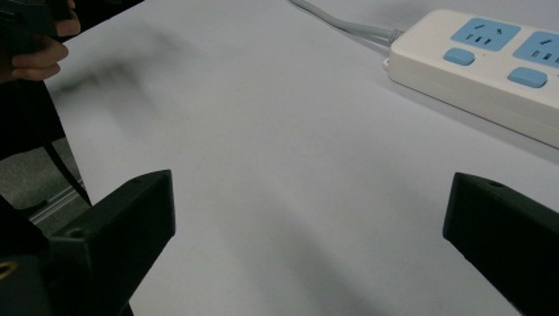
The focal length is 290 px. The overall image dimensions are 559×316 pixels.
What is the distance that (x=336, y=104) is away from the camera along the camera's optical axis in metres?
0.239

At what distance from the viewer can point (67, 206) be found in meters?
1.195

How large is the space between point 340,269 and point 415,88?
0.496 feet

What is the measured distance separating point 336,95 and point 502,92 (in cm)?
11.4

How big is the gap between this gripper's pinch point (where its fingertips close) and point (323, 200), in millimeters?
83

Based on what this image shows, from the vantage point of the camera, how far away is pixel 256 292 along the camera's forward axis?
0.542 feet

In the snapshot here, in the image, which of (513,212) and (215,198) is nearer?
(513,212)

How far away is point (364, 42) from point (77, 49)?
1.464 ft

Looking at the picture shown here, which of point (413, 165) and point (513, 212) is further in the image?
point (413, 165)

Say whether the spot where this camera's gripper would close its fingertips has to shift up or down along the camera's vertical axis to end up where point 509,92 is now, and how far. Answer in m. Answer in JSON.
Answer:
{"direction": "up", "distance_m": 0.046}

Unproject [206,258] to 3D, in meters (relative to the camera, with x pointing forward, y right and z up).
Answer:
(0.186, -0.047, -0.066)

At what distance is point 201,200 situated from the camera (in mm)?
215

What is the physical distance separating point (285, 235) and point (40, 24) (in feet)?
0.836

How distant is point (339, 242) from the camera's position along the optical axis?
17.1 centimetres

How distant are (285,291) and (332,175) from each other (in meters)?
0.081

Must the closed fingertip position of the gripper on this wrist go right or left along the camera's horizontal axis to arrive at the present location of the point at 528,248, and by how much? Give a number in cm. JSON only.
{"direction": "right", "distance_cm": 4.7}

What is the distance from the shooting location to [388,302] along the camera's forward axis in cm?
14.6

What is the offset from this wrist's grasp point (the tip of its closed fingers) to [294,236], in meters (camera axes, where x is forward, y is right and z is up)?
(0.068, 0.001, -0.043)

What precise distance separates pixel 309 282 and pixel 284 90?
17.0 cm

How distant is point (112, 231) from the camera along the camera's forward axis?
6.3 cm

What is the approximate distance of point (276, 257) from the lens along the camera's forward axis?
0.175 metres

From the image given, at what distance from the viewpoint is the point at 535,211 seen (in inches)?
2.54

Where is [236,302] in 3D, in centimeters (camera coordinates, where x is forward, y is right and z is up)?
(16.5, -2.5, -8.4)

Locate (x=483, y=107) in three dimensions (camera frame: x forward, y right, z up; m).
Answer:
(0.191, 0.137, 0.034)

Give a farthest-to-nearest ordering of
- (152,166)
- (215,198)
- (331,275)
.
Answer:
(152,166), (215,198), (331,275)

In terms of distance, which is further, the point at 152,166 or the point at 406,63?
the point at 152,166

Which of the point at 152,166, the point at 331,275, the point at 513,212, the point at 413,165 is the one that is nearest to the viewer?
the point at 513,212
